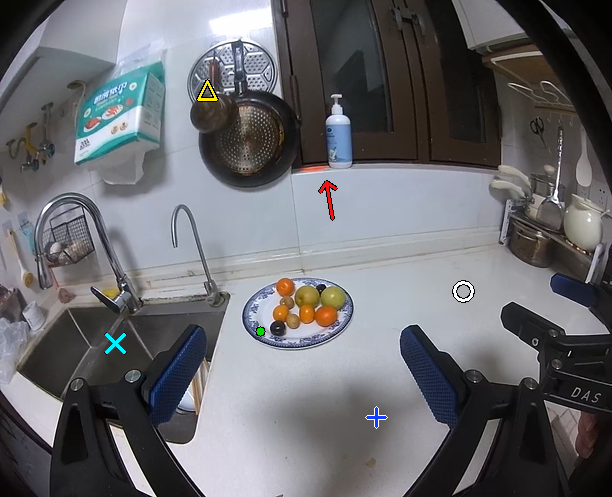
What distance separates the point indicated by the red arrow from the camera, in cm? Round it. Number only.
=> 53
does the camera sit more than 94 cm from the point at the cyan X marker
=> Nope
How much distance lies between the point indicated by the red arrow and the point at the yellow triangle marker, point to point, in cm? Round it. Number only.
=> 36
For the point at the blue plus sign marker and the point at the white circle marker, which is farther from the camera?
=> point at the white circle marker
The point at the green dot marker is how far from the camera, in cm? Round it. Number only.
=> 41
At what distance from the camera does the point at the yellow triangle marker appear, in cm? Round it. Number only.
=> 40
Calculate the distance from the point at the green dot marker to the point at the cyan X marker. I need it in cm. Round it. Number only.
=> 39
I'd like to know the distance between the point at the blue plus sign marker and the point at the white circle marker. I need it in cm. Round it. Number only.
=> 37
